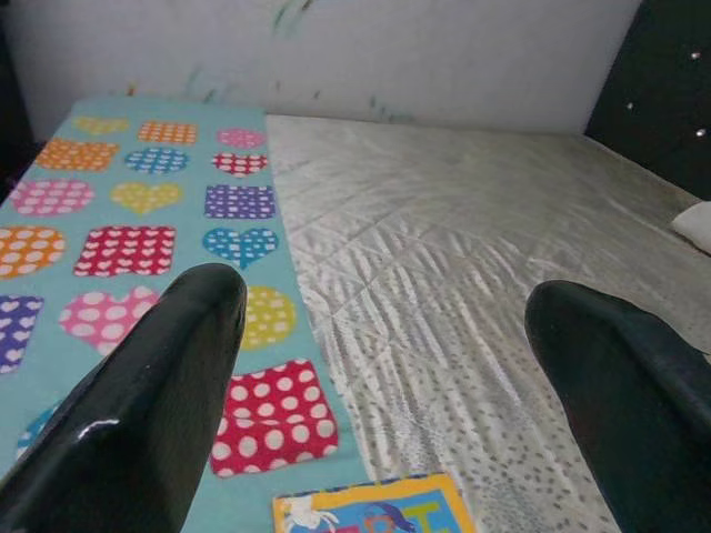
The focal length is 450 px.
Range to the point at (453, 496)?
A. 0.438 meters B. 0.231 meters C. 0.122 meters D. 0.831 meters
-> A
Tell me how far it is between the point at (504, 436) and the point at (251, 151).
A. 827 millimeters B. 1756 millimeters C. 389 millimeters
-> A
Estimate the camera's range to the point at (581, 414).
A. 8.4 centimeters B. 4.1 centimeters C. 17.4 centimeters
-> A
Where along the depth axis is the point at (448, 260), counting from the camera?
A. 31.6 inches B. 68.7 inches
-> A
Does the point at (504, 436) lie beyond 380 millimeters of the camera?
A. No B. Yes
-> B
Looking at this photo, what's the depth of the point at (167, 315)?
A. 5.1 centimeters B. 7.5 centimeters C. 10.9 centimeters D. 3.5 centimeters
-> B
